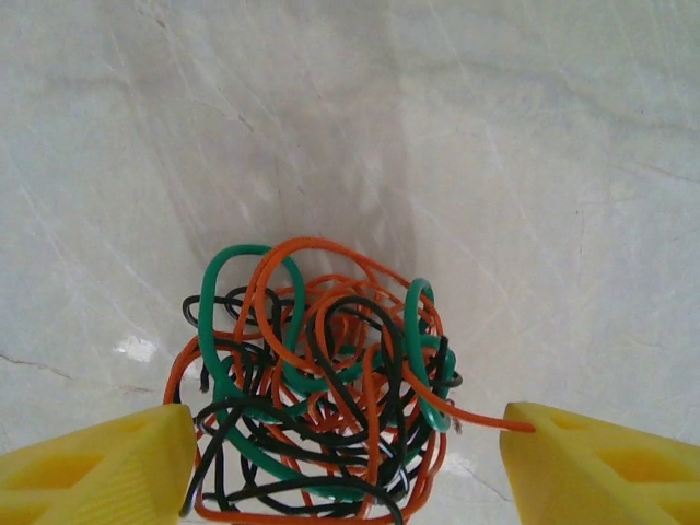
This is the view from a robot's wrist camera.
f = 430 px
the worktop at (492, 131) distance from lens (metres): 0.125
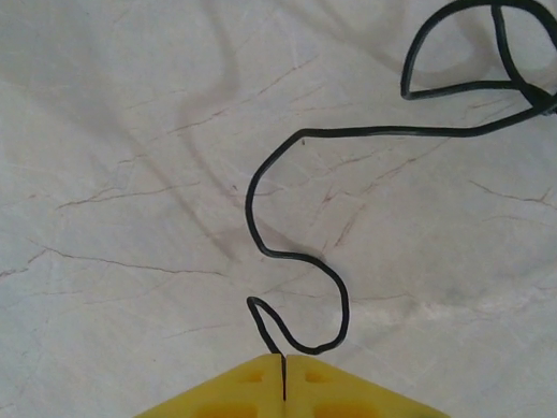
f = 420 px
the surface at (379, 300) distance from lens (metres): 0.112
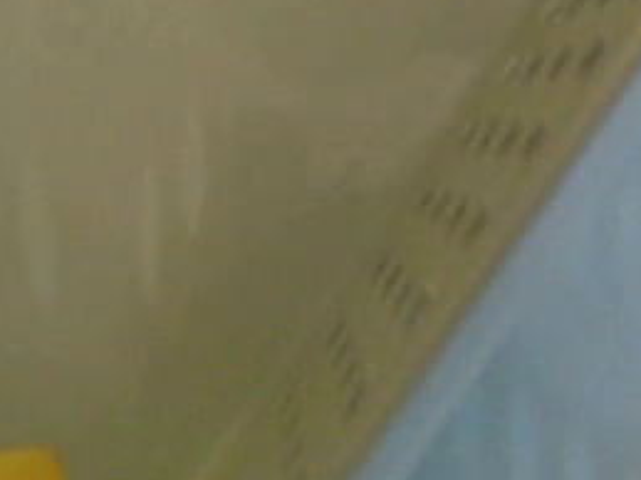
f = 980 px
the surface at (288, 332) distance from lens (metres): 0.211
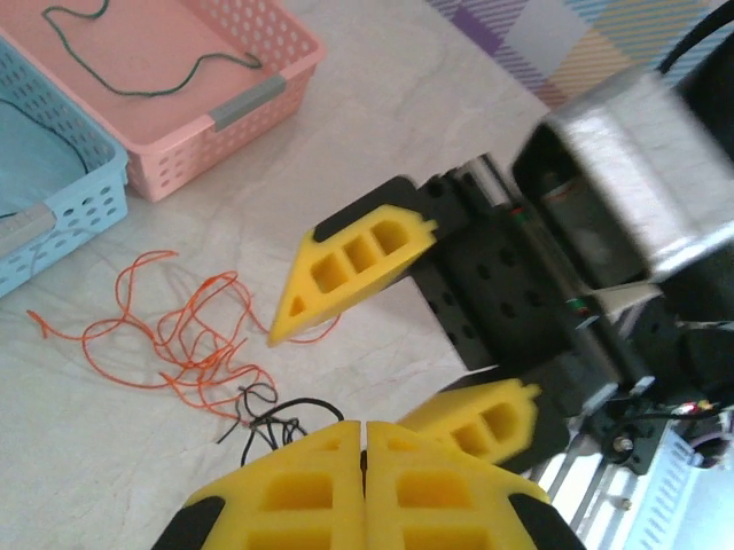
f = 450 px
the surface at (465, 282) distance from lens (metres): 0.177
